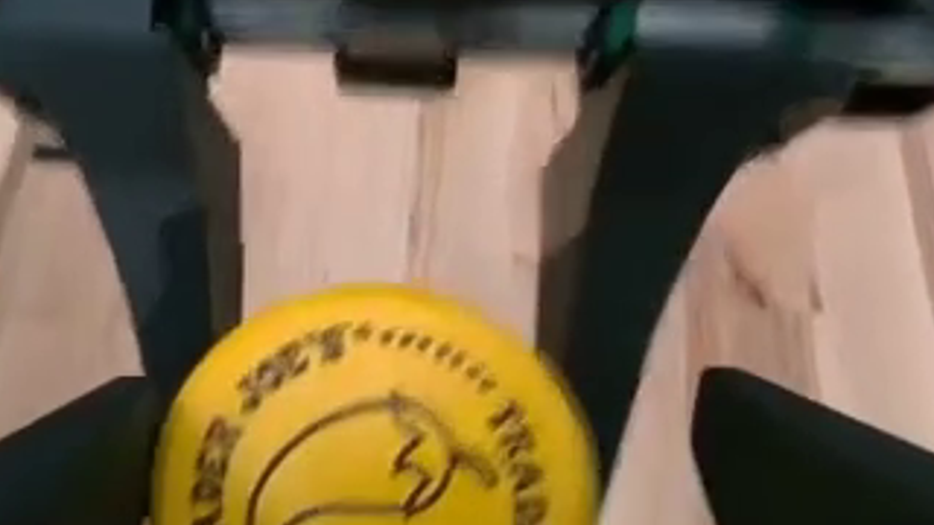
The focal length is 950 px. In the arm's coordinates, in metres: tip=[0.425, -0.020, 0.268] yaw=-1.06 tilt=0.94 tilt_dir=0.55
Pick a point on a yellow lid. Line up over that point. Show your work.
Yellow lid: pixel (372, 511)
Where the gripper would land: (436, 421)
Gap right in the picture ≈ -0.007 m
Gap up in the picture ≈ -0.012 m
Picture right, in the arm's axes = (cos(yaw), sin(yaw)) = (cos(-1.06), sin(-1.06)) = (0.489, -0.872)
Picture up, in the arm's axes = (-sin(yaw), cos(yaw)) = (0.872, 0.489)
Move = gap right · picture right + gap up · picture up = -0.007 · (0.489, -0.872) + (-0.012) · (0.872, 0.489) = (-0.014, 0.000) m
Target = tip + move = (0.425, -0.020) + (-0.014, 0.000) = (0.411, -0.020) m
Distance to move = √((-0.014)² + 0.000²) = 0.014 m
Lined up to begin with (within 0.02 m)? 0.014 < 0.02, so yes
